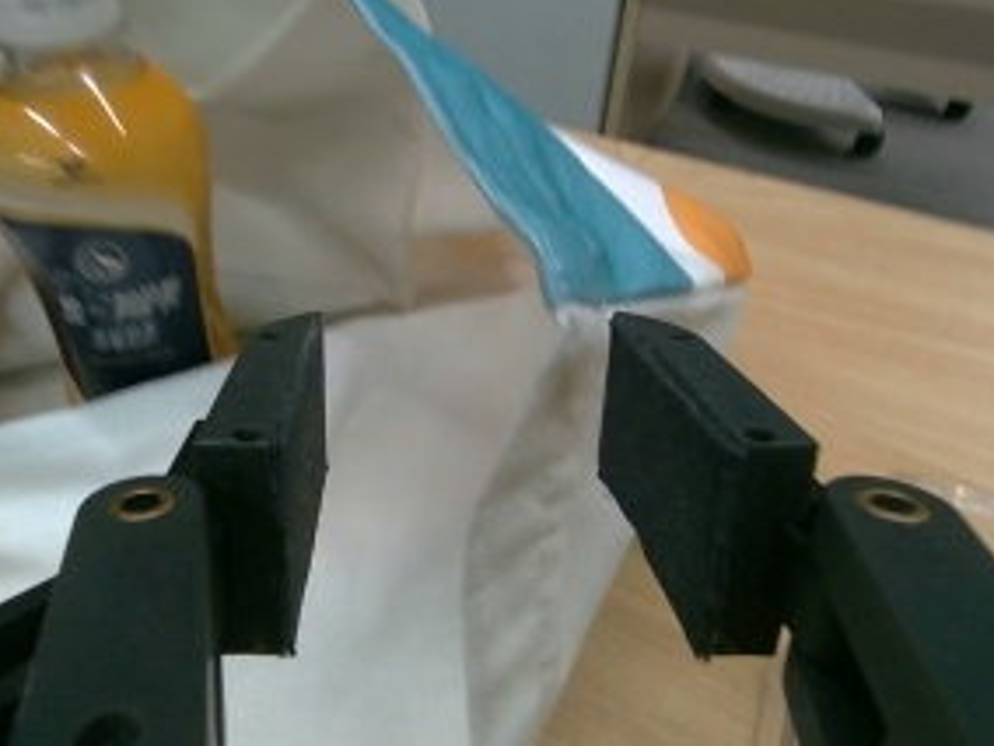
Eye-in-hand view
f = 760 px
The dark label width?
=> 4.4 cm.
How far off is the bottle from whoever took this picture?
=> 18.5 cm.
Find the distance between the bottle at x=85, y=141 and the dark label at x=117, y=274.
=> 3.9 cm.
